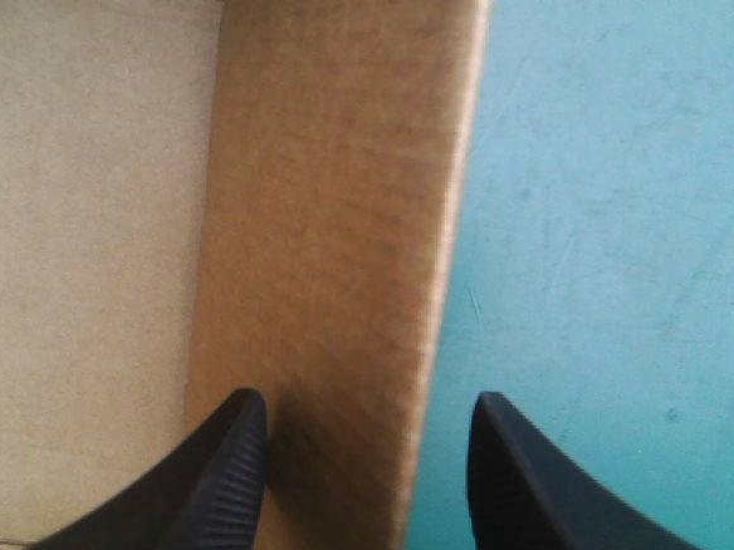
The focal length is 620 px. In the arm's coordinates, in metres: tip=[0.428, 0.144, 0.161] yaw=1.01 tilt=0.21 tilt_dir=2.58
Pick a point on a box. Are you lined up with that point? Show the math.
Box: pixel (339, 190)
Spot straight below the gripper: (368, 435)
Error right in the picture: about -0.006 m
Error up in the picture: about 0.048 m
Picture right, in the arm's axes = (cos(yaw), sin(yaw)) = (cos(1.01), sin(1.01)) = (0.532, 0.847)
Picture up, in the arm's axes = (-sin(yaw), cos(yaw)) = (-0.847, 0.532)
Move = error right * picture right + error up * picture up = -0.006 * (0.532, 0.847) + 0.048 * (-0.847, 0.532) = (-0.044, 0.020) m
Target = tip + move = (0.428, 0.144) + (-0.044, 0.020) = (0.384, 0.164) m
Length of the move = sqrt((-0.044)^2 + 0.020^2) = 0.048 m
Lined up (within 0.02 m)? 0.048 >= 0.02, so no
